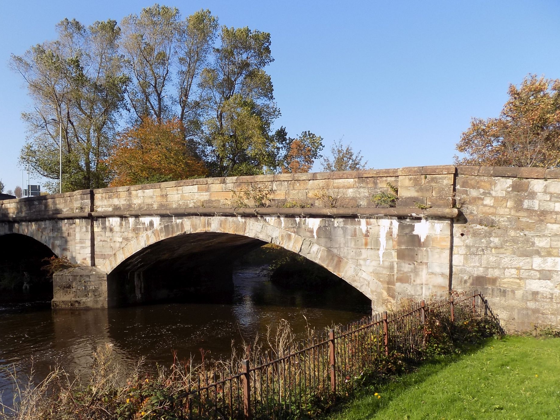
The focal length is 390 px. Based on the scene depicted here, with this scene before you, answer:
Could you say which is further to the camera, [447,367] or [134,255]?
[134,255]

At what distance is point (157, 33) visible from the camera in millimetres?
26197

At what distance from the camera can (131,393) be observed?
371 centimetres

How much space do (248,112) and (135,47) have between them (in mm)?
10961

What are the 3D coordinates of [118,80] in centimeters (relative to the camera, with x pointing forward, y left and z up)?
(2537, 1054, 845)

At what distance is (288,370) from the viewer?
4.61 m

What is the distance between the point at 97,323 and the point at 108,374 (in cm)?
764

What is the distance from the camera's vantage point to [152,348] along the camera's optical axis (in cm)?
955

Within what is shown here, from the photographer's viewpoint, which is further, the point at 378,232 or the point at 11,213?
the point at 11,213

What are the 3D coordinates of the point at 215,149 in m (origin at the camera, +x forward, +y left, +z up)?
(24.66, 4.11, 3.84)

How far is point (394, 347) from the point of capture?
5617 mm

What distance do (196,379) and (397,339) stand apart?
301 centimetres

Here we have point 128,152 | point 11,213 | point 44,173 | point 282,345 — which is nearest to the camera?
point 282,345

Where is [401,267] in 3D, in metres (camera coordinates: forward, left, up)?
(7.66, -2.37, -1.13)

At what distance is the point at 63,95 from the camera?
2520 cm

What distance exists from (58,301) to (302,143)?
15.1 meters

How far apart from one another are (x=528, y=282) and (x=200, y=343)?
7.33 meters

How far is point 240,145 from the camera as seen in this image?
23071mm

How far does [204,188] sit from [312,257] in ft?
12.6

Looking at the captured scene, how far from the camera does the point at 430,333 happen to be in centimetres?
608

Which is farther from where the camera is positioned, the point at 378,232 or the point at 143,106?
the point at 143,106

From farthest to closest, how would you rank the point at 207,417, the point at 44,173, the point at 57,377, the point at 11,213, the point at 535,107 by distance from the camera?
the point at 44,173
the point at 11,213
the point at 535,107
the point at 57,377
the point at 207,417

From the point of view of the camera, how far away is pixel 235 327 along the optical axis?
11.4 m
